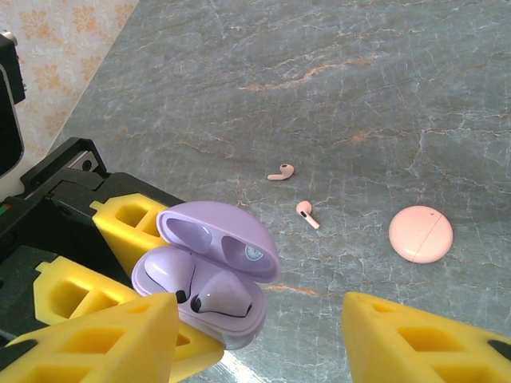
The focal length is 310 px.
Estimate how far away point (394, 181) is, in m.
0.304
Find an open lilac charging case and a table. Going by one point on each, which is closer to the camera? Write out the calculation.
Open lilac charging case: at (209, 271), depth ≈ 11.0 cm
Table: at (383, 88), depth ≈ 34.2 cm
Compare the depths: 11.0 < 34.2
Closer: open lilac charging case
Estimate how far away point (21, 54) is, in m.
0.580
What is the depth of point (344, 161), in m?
0.333
